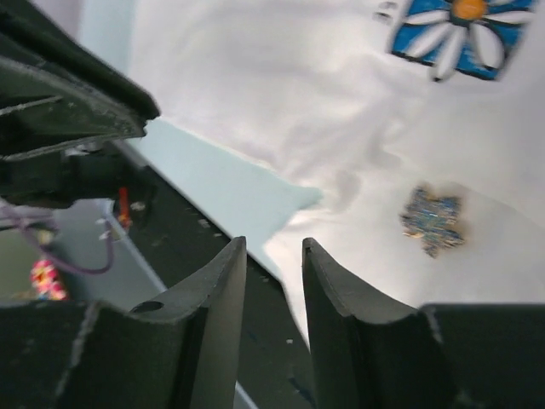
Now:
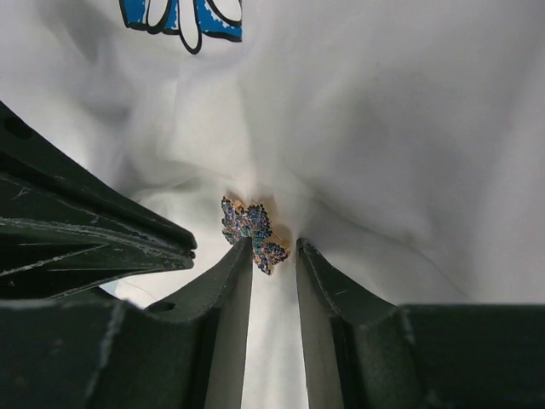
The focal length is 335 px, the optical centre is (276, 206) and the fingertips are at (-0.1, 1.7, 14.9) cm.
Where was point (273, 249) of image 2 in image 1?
[449, 235]
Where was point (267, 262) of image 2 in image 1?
[436, 245]
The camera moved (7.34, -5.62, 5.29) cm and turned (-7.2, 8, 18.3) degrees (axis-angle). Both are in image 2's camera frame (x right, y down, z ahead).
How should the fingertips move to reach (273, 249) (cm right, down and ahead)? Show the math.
In image 1: (449, 235)
Lens distortion: small
Corrected for the turn = (449, 235) rotated by (7.2, -8, -18.3) degrees = (389, 147)
Parallax in x = 389 - 273 = 116 px
Pixels from centre = 389 - 276 = 113 px
Depth = (focal length * move right - pixels from centre * move ahead) / parallax = (335 * 7.34 - 113 * 5.29) / 116 = (2458.9 - 597.77) / 116 = 1861.13 / 116 = 16.0 cm
Right of the camera = (x - centre x) * depth / focal length = (273 - 276) * 16.0 / 335 = -0.1 cm
Down from the camera = (y - centre y) * depth / focal length = (249 - 206) * 16.0 / 335 = 2.1 cm
From the fingertips = (right, down, depth) - fingertips = (-0.1, 2.1, 16.0) - (-0.1, 1.7, 14.9) = (0.0, 0.4, 1.1) cm
Would the fingertips close on that exact spot? maybe
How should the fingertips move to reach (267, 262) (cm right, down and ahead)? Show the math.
In image 1: (436, 245)
Lens distortion: small
Corrected for the turn = (436, 245) rotated by (7.2, -8, -18.3) degrees = (380, 160)
Parallax in x = 380 - 267 = 113 px
Pixels from centre = 380 - 276 = 104 px
Depth = (focal length * move right - pixels from centre * move ahead) / parallax = (335 * 7.34 - 104 * 5.29) / 113 = (2458.9 - 550.16) / 113 = 1908.74 / 113 = 16.9 cm
Right of the camera = (x - centre x) * depth / focal length = (267 - 276) * 16.9 / 335 = -0.5 cm
Down from the camera = (y - centre y) * depth / focal length = (262 - 206) * 16.9 / 335 = 2.8 cm
From the fingertips = (right, down, depth) - fingertips = (-0.5, 2.8, 16.9) - (-0.1, 1.7, 14.9) = (-0.4, 1.1, 2.0) cm
Would the fingertips close on that exact spot? no
